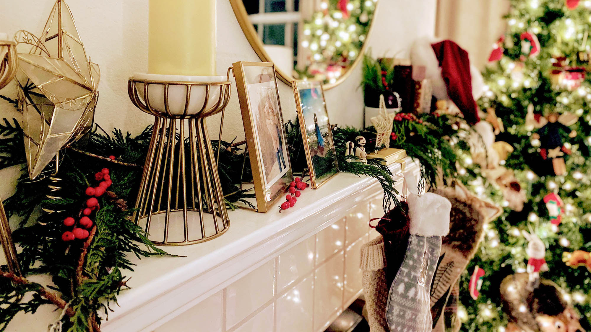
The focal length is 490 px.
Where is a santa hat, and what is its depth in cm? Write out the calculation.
Position in the image: (449, 74)
Edges: (421, 38), (479, 120)
Size in the image = √((479 - 421)² + (120 - 38)²) = 100 px
Real size ≈ 29.8 cm
Depth = focal length · real size / size in the image = 490 · 29.8 / 100 = 146.0 cm
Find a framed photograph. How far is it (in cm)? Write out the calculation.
Position in the image: (263, 131)
Edges: (253, 63), (271, 205)
Size in the image = √((271 - 253)² + (205 - 63)²) = 143 px
Real size ≈ 20.1 cm
Depth = focal length · real size / size in the image = 490 · 20.1 / 143 = 68.9 cm
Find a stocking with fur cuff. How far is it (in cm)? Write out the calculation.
Position in the image: (458, 245)
Edges: (433, 329), (472, 194)
Size in the image = √((472 - 433)² + (329 - 194)²) = 141 px
Real size ≈ 33.4 cm
Depth = focal length · real size / size in the image = 490 · 33.4 / 141 = 116.1 cm
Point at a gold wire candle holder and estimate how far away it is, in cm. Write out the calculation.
Position in the image: (180, 160)
Edges: (175, 77), (183, 244)
Size in the image = √((183 - 175)² + (244 - 77)²) = 167 px
Real size ≈ 20.6 cm
Depth = focal length · real size / size in the image = 490 · 20.6 / 167 = 60.4 cm
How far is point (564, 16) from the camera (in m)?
1.702
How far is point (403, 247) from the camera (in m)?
0.899
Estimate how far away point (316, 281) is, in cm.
90.9
